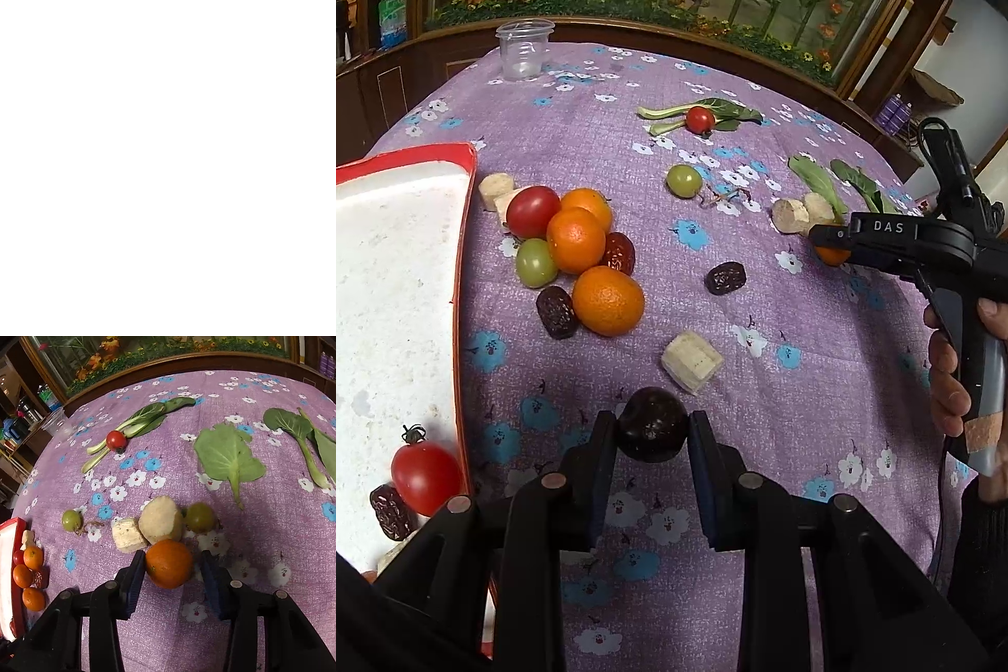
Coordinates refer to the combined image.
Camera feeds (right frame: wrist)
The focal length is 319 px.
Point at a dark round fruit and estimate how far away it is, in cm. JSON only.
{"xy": [651, 434], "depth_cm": 10.7}
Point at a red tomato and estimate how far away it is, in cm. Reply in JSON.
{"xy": [426, 477], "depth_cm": 9.2}
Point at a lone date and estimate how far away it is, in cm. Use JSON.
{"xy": [725, 277], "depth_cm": 19.1}
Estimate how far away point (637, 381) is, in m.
0.163
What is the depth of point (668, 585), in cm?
11.9
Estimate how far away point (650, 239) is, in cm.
20.6
